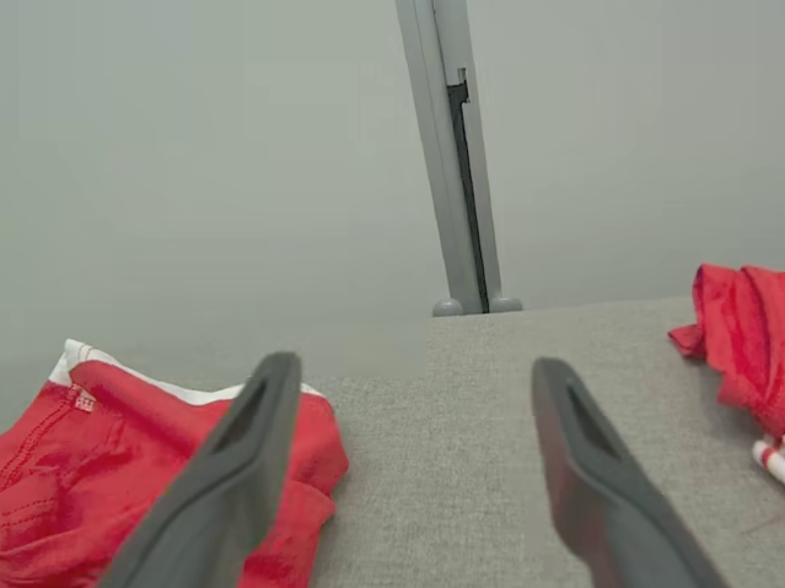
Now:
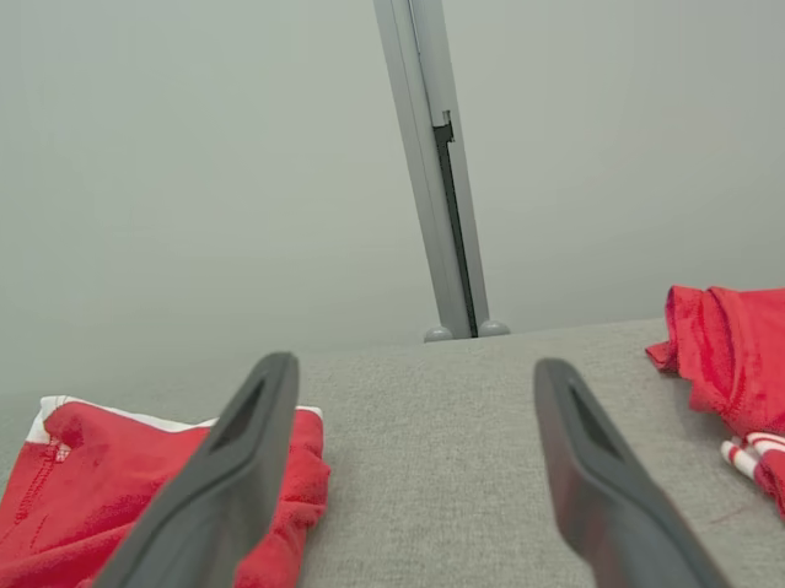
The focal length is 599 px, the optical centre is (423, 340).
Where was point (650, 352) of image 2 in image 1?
[674, 336]
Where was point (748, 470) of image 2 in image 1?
[783, 476]
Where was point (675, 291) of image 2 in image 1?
[704, 270]
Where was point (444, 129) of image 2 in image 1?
[458, 89]
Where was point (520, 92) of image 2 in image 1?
[541, 51]
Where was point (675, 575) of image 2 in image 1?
on the gripper
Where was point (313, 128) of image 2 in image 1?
[320, 87]
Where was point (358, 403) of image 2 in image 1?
[356, 383]
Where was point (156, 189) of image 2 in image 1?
[157, 150]
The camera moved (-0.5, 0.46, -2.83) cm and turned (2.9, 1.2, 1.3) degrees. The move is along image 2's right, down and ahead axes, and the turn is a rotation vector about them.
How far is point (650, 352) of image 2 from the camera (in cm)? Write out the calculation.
In image 1: (674, 336)
Lens distortion: small
Without the rotation = (674, 336) rotated by (-2.9, -1.2, -1.3) degrees = (660, 361)
Disparity in x = 660 - 650 = 10 px
Pixels from centre = 660 - 423 = 237 px
Depth = (focal length * move right - pixels from centre * move ahead) / disparity = (599 * (-0.5) - 237 * (-2.83)) / 10 = (-299.5 - (-670.71)) / 10 = 371.21 / 10 = 37.1 cm
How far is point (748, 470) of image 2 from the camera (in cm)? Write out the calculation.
In image 1: (783, 476)
Lens distortion: small
Without the rotation = (783, 476) rotated by (-2.9, -1.2, -1.3) degrees = (774, 498)
Disparity in y = 498 - 470 = 28 px
Pixels from centre = 498 - 340 = 158 px
Depth = (focal length * move down - pixels from centre * move ahead) / disparity = (599 * 0.46 - 158 * (-2.83)) / 28 = (275.54 - (-447.14)) / 28 = 722.68 / 28 = 25.8 cm
